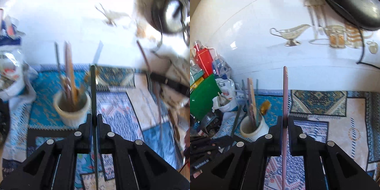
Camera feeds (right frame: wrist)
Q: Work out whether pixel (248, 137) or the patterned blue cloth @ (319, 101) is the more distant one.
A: The patterned blue cloth @ (319, 101)
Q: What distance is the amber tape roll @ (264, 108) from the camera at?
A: 251 mm
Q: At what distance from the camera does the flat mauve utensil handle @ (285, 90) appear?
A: 128 mm
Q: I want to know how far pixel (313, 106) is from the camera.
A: 369 mm
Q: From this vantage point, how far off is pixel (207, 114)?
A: 388 mm
